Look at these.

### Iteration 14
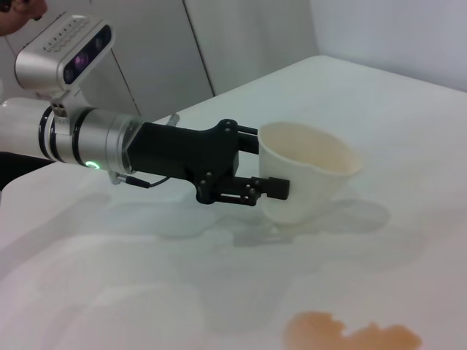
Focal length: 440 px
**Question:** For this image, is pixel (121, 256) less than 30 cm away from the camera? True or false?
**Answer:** false

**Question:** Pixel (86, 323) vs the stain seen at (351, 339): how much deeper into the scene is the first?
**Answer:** 7.7 cm

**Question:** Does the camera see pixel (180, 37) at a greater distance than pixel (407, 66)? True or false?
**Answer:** true


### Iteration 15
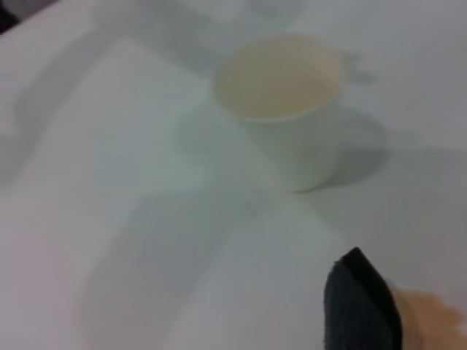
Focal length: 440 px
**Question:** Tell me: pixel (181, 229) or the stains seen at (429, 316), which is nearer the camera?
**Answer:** the stains seen at (429, 316)

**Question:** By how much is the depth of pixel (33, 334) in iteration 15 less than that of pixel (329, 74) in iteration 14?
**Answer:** 45.1 cm

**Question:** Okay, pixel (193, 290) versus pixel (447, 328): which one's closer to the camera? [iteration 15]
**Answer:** pixel (447, 328)

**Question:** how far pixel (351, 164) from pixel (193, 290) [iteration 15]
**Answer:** 13.6 cm

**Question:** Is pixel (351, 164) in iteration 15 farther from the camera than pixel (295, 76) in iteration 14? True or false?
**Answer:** false

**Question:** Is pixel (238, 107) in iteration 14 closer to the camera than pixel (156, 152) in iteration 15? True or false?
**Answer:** false

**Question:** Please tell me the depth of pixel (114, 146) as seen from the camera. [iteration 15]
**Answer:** 37.7 cm

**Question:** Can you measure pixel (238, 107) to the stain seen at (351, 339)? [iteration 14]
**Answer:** 47.9 cm

